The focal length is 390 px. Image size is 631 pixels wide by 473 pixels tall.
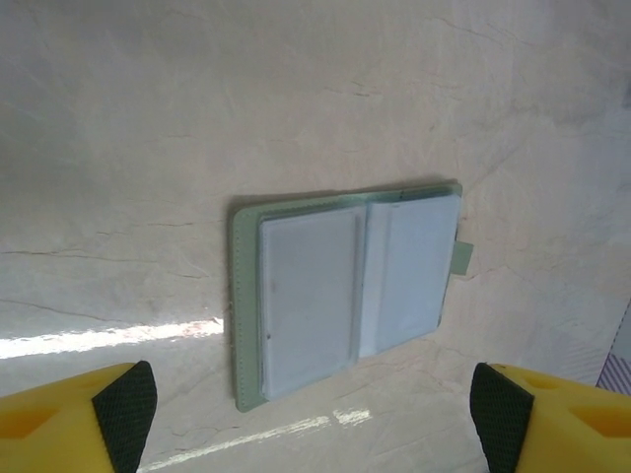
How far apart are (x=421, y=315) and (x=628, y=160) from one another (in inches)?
13.32

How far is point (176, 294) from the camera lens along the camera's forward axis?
0.162 meters

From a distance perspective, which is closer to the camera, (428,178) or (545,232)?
(428,178)

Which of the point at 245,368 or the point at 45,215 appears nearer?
the point at 45,215

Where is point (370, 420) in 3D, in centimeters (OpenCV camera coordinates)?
(4.2, 12.8, 27.0)

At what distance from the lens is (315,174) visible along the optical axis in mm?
185

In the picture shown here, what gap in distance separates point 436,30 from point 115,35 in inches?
6.19

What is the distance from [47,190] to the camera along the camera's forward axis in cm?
12.6

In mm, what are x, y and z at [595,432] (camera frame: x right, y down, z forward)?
(46, 31, 62)

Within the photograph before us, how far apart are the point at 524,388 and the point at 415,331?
0.181m

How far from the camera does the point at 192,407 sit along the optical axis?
0.599 feet

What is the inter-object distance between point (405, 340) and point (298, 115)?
0.157 metres

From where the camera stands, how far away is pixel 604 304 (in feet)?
1.653

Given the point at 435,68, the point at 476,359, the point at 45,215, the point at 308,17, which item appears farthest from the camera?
the point at 476,359

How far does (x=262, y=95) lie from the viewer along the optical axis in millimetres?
159

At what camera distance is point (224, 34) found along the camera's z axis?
14.3 cm

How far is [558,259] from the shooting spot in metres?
0.376

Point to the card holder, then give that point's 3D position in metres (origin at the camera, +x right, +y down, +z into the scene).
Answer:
[345, 286], at (0.019, 0.025, 0.204)
